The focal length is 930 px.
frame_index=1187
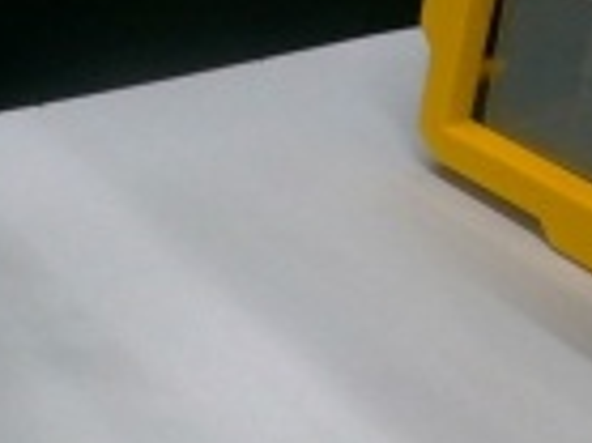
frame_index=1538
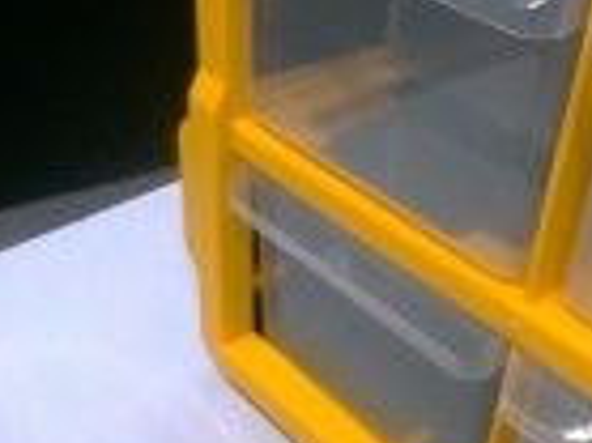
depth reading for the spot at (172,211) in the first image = 14.1 inches
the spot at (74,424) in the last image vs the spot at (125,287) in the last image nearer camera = The spot at (74,424) in the last image
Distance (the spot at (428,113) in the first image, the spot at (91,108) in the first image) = 6.0 inches
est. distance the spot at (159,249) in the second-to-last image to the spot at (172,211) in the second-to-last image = 1.1 inches
